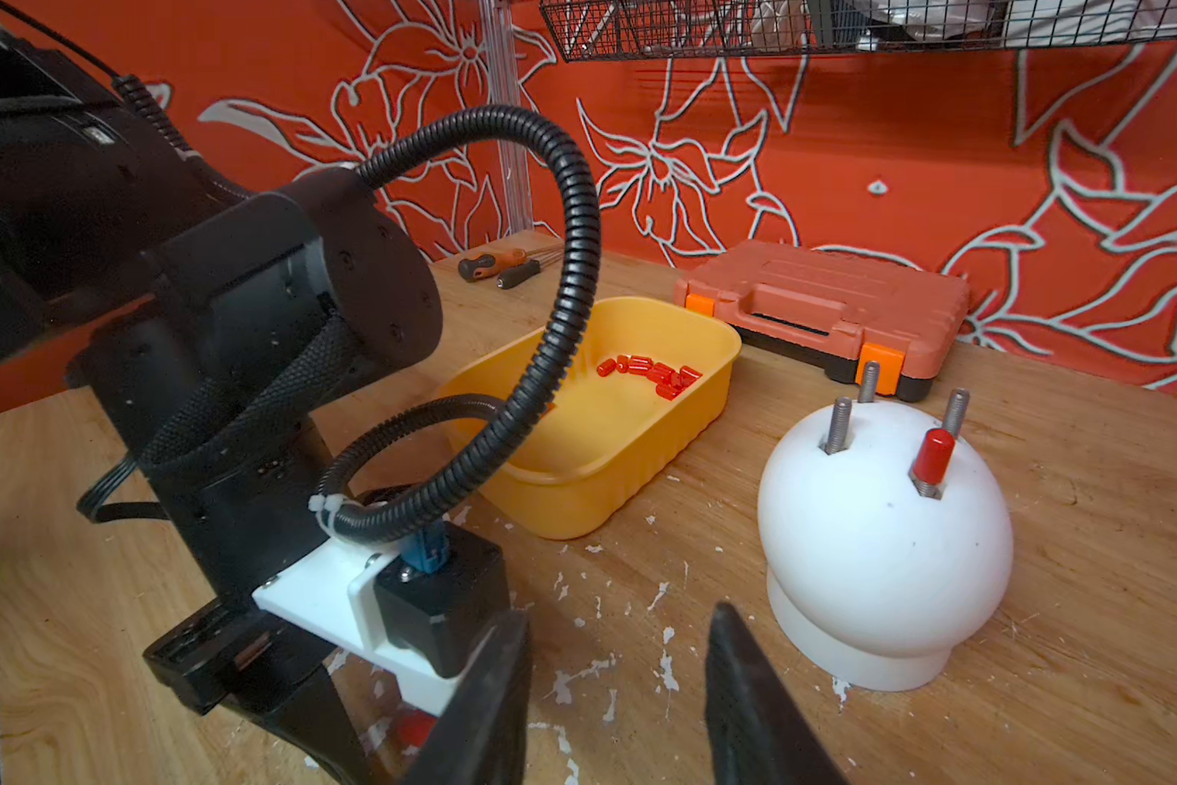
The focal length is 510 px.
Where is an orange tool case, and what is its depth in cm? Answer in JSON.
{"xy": [838, 309], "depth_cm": 50.2}
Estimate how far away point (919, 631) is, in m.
0.223
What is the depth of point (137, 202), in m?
0.191
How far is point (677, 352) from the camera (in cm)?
51.0
